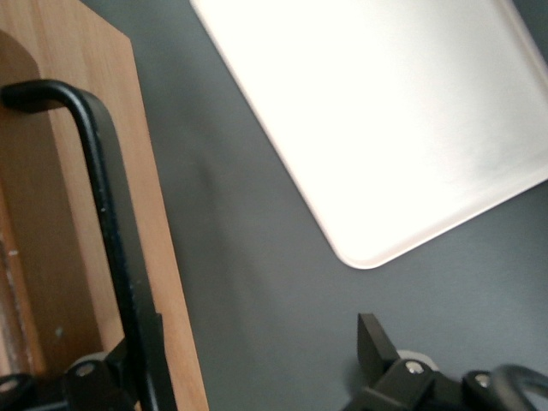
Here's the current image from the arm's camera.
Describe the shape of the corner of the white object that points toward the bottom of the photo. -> The corner is rounded.
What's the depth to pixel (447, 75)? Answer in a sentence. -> Pixel (447, 75) sits about 34.4 centimetres away.
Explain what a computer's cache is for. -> A cache keeps frequently used data close at hand so the computer can get it faster.
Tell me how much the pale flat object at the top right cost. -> The photo can't show what the pale flat object cost, so I can't tell.
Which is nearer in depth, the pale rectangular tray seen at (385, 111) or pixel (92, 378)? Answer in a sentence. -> Pixel (92, 378) is nearer the lens.
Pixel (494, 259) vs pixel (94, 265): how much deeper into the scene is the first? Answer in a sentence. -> The gap is 21.1 centimetres.
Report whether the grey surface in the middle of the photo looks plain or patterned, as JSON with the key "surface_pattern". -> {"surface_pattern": "plain"}
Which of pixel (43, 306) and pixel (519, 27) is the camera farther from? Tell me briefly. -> pixel (519, 27)
